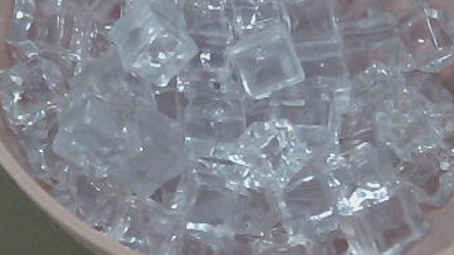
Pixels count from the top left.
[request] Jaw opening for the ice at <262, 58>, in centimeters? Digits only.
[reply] 2.5
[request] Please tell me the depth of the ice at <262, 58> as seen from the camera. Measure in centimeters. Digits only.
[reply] 24.3
